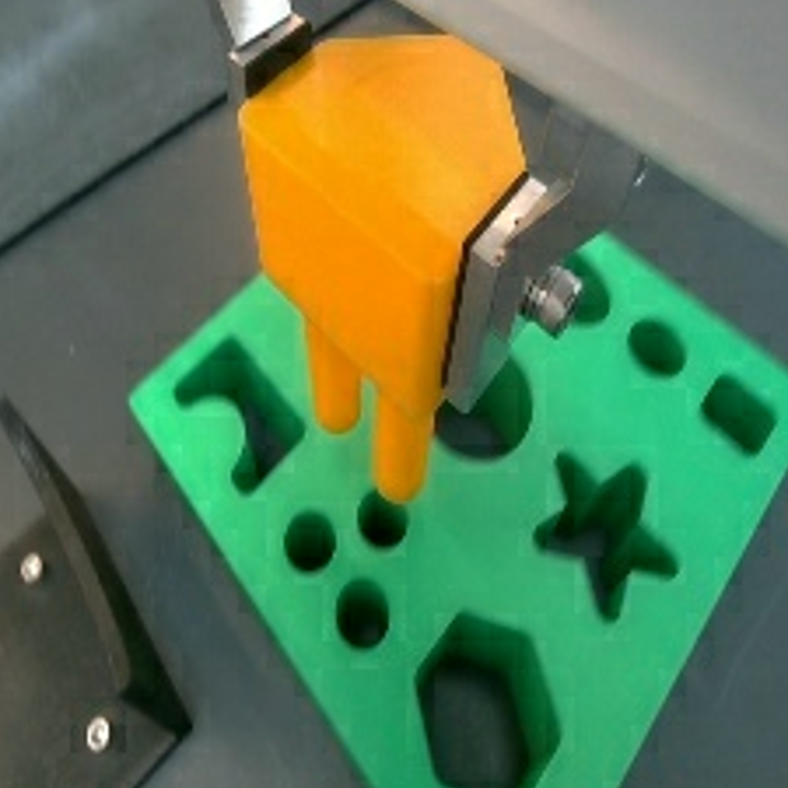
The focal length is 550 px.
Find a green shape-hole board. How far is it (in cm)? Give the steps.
Position in the image: (509, 558)
Edge pixels: (281, 647), (752, 344)
Size in the image = √((752 − 281)² + (647 − 344)²) = 560 px
Real size ≈ 24.5 cm
Depth = focal length × real size ÷ size in the image = 550 × 24.5 ÷ 560 = 24.1 cm
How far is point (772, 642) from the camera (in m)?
0.252
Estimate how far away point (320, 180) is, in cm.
12.3
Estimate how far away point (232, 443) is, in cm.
25.6
